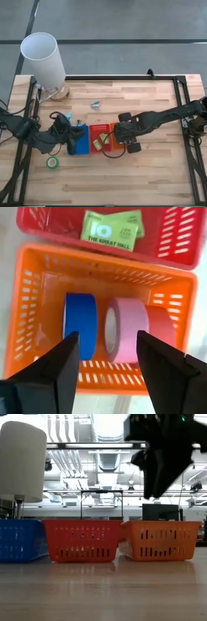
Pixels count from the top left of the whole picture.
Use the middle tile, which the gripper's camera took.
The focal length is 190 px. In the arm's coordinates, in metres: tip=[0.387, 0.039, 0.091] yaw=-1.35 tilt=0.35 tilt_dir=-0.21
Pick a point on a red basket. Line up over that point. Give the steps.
Red basket: pixel (173, 236)
Spot straight below the gripper: (101, 333)
Error right in the image ≈ 0.082 m
Error up in the image ≈ 0.093 m
Image right, in the arm's axes = (cos(yaw), sin(yaw)) = (cos(-1.35), sin(-1.35)) = (0.219, -0.976)
Image up, in the arm's axes = (-sin(yaw), cos(yaw)) = (0.976, 0.219)
Move = error right × image right + error up × image up = 0.082 × (0.219, -0.976) + 0.093 × (0.976, 0.219) = (0.109, -0.060) m
Target = tip + move = (0.387, 0.039) + (0.109, -0.060) = (0.496, -0.021) m
Distance to move = √(0.109² + (-0.060)²) = 0.124 m
Lined up to begin with (within 0.02 m)? 0.124 ≥ 0.02, so no
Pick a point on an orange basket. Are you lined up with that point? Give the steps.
Orange basket: pixel (26, 322)
Spot straight below the gripper: (101, 333)
Error right in the image ≈ -0.061 m
Error up in the image ≈ 0.007 m
Image right, in the arm's axes = (cos(yaw), sin(yaw)) = (cos(-1.35), sin(-1.35)) = (0.219, -0.976)
Image up, in the arm's axes = (-sin(yaw), cos(yaw)) = (0.976, 0.219)
Move = error right × image right + error up × image up = -0.061 × (0.219, -0.976) + 0.007 × (0.976, 0.219) = (-0.007, 0.061) m
Target = tip + move = (0.387, 0.039) + (-0.007, 0.061) = (0.380, 0.100) m
Distance to move = √((-0.007)² + 0.061²) = 0.061 m
Lined up (within 0.02 m)? 0.061 ≥ 0.02, so no
